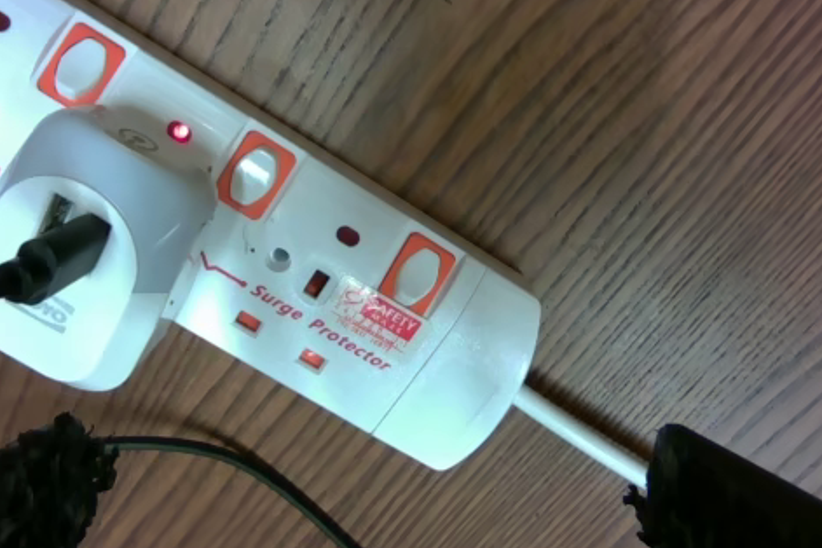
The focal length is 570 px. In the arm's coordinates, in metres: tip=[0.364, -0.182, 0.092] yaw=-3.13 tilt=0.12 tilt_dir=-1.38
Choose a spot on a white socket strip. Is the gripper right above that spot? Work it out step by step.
White socket strip: at (400, 306)
Spot straight below the gripper: (384, 289)
Offset right in the picture ≈ 0.005 m
Offset up in the picture ≈ -0.005 m
Picture right, in the arm's axes = (cos(yaw), sin(yaw)) = (cos(-3.13), sin(-3.13)) = (-1.000, -0.012)
Picture up, in the arm's axes = (-sin(yaw), cos(yaw)) = (0.012, -1.000)
Move = offset right × picture right + offset up × picture up = 0.005 × (-1.000, -0.012) + (-0.005) × (0.012, -1.000) = (-0.005, 0.005) m
Target = tip + move = (0.364, -0.182) + (-0.005, 0.005) = (0.359, -0.177) m
Length of the move = √((-0.005)² + 0.005²) = 0.007 m
Lined up (within 0.02 m)? 0.007 < 0.02, so yes
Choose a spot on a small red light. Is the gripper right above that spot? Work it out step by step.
Small red light: at (182, 133)
Spot straight below the gripper: (384, 289)
Offset right in the picture ≈ -0.055 m
Offset up in the picture ≈ 0.045 m
Picture right, in the arm's axes = (cos(yaw), sin(yaw)) = (cos(-3.13), sin(-3.13)) = (-1.000, -0.012)
Picture up, in the arm's axes = (-sin(yaw), cos(yaw)) = (0.012, -1.000)
Move = offset right × picture right + offset up × picture up = -0.055 × (-1.000, -0.012) + 0.045 × (0.012, -1.000) = (0.056, -0.044) m
Target = tip + move = (0.364, -0.182) + (0.056, -0.044) = (0.420, -0.226) m
Length of the move = √(0.056² + (-0.044)²) = 0.071 m
Lined up (within 0.02 m)? 0.071 ≥ 0.02, so no
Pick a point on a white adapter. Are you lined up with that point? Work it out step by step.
White adapter: at (100, 316)
Spot straight below the gripper: (384, 289)
Offset right in the picture ≈ -0.067 m
Offset up in the picture ≈ 0.006 m, ignoring height (the point only appears below the landing spot because of the viewpoint)
Picture right, in the arm's axes = (cos(yaw), sin(yaw)) = (cos(-3.13), sin(-3.13)) = (-1.000, -0.012)
Picture up, in the arm's axes = (-sin(yaw), cos(yaw)) = (0.012, -1.000)
Move = offset right × picture right + offset up × picture up = -0.067 × (-1.000, -0.012) + 0.006 × (0.012, -1.000) = (0.067, -0.005) m
Target = tip + move = (0.364, -0.182) + (0.067, -0.005) = (0.431, -0.187) m
Length of the move = √(0.067² + (-0.005)²) = 0.067 m
Lined up (within 0.02 m)? 0.067 ≥ 0.02, so no
